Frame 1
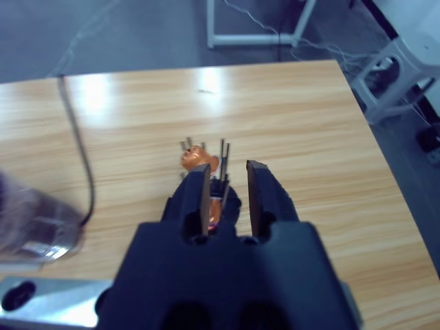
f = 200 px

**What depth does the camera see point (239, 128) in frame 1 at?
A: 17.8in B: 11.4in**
A

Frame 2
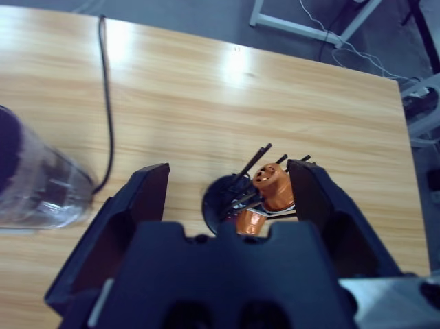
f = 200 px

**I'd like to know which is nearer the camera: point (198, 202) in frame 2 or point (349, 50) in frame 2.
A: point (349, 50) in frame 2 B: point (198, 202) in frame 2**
B

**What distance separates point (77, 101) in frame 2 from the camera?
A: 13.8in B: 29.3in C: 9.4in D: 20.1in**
A

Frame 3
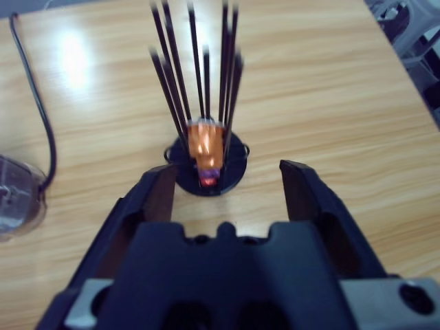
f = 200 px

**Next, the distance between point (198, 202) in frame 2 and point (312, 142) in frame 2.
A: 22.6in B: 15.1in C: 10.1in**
C

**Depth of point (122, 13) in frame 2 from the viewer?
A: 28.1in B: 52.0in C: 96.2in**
B

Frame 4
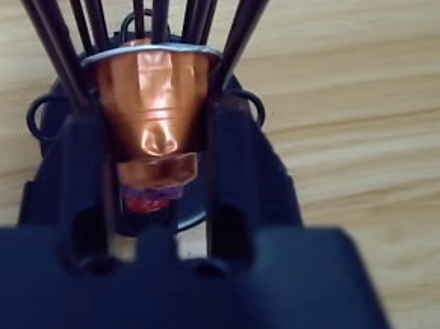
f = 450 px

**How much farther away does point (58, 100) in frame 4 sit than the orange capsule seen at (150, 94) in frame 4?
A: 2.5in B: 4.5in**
B

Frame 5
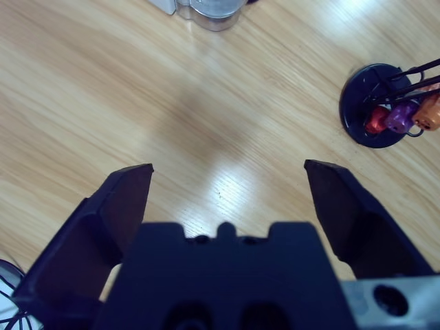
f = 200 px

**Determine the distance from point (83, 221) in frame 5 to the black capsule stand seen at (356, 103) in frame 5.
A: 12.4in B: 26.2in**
A

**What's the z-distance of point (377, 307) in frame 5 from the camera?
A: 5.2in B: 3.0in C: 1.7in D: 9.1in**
C

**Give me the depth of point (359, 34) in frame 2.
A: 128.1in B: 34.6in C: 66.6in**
C

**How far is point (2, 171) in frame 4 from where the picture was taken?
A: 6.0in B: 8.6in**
B

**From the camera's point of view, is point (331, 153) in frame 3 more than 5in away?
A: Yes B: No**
A

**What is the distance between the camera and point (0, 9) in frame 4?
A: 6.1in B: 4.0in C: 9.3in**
C

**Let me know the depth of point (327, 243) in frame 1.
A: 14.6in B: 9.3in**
A

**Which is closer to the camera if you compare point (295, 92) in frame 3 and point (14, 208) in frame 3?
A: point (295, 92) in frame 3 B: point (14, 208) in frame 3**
B

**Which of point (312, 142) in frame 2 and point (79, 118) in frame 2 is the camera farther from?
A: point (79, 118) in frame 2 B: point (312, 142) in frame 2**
B

